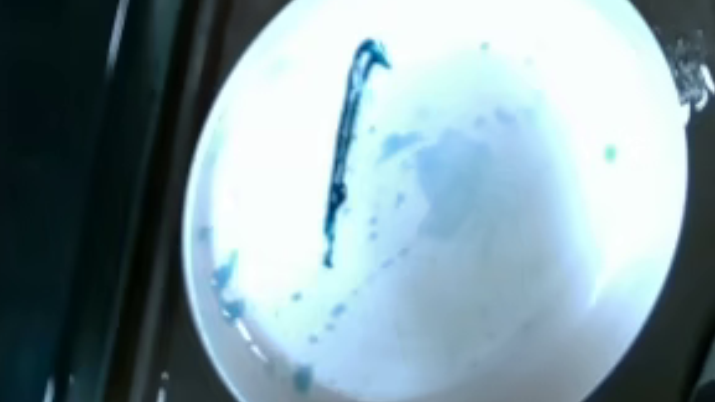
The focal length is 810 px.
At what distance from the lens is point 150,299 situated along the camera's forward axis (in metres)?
0.251

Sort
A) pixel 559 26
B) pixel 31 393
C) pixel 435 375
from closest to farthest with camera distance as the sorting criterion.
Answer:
pixel 31 393 → pixel 559 26 → pixel 435 375

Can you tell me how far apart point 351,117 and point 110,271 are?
0.091 meters

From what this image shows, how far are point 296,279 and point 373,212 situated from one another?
0.113 feet

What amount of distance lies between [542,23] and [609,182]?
0.069 m

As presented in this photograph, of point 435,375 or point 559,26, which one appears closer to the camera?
point 559,26

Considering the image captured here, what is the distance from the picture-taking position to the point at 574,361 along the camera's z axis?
316mm

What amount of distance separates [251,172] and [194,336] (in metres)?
0.058

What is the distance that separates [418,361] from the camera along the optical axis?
0.301m

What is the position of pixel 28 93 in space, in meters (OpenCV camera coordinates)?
(-0.096, -0.031, 0.226)

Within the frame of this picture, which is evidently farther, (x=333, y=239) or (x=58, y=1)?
(x=333, y=239)

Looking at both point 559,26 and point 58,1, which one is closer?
point 58,1

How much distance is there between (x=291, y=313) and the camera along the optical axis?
27.6cm

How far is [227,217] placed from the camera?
25.6cm

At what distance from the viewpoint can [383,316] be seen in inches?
11.43

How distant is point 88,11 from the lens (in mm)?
227

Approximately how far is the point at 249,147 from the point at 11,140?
0.071 m

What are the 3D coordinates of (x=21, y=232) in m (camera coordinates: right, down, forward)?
(-0.101, 0.010, 0.235)

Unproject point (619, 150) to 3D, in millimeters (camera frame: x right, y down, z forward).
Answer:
(94, -19, 302)

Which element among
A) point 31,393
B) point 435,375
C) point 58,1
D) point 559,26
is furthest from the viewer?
point 435,375

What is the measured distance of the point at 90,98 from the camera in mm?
233

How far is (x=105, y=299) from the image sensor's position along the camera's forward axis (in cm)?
24.1

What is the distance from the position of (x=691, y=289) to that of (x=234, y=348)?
19.3 centimetres
